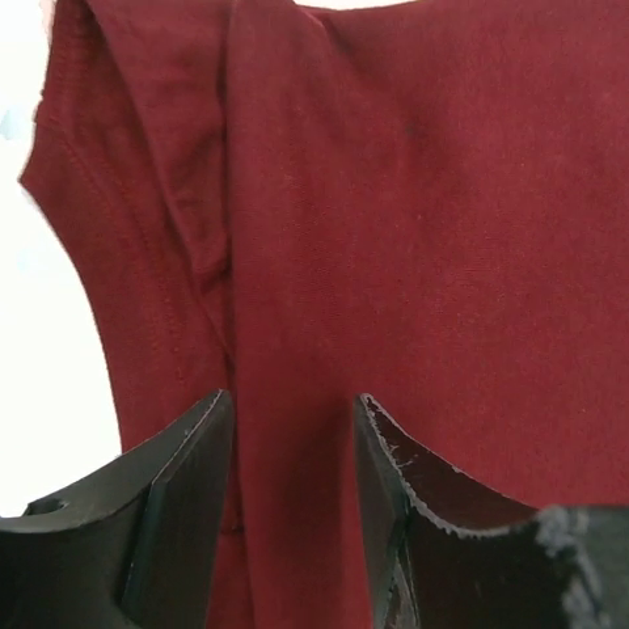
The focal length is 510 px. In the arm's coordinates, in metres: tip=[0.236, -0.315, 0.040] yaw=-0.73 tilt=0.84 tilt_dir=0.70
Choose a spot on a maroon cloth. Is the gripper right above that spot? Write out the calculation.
Maroon cloth: pixel (481, 236)
Going straight down, the gripper lands at: (285, 395)
Offset right in the image ≈ 0.059 m
Offset up in the image ≈ 0.050 m
Image right, in the arm's axes = (cos(yaw), sin(yaw)) = (cos(-0.73), sin(-0.73)) = (0.745, -0.667)
Image up, in the arm's axes = (-sin(yaw), cos(yaw)) = (0.667, 0.745)
Move = offset right × image right + offset up × image up = 0.059 × (0.745, -0.667) + 0.050 × (0.667, 0.745) = (0.077, -0.002) m
Goal = tip + move = (0.236, -0.315) + (0.077, -0.002) = (0.313, -0.317) m
Length of the move = √(0.077² + (-0.002)²) = 0.077 m
Lined up (within 0.02 m)? 0.077 ≥ 0.02, so no
